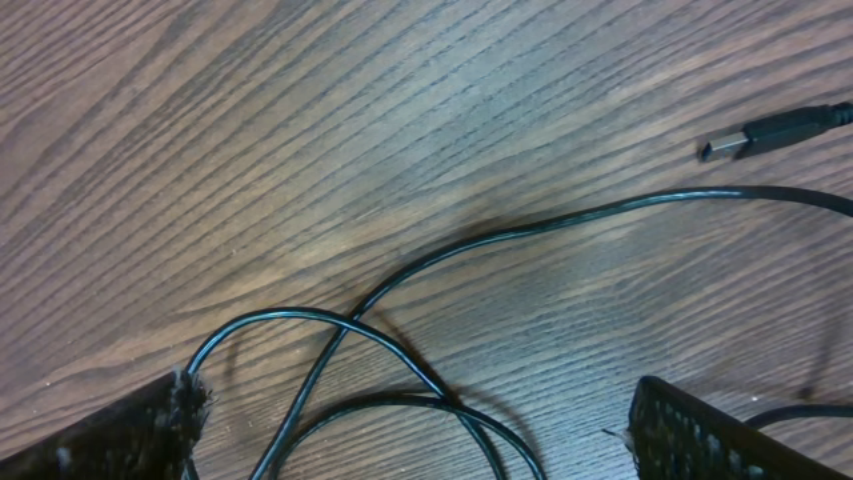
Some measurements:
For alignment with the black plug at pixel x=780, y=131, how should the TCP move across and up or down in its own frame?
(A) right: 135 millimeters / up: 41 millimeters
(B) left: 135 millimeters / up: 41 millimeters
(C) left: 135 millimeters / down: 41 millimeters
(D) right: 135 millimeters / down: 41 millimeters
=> (A)
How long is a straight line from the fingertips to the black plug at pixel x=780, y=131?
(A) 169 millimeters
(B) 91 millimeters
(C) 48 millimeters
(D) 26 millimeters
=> (A)
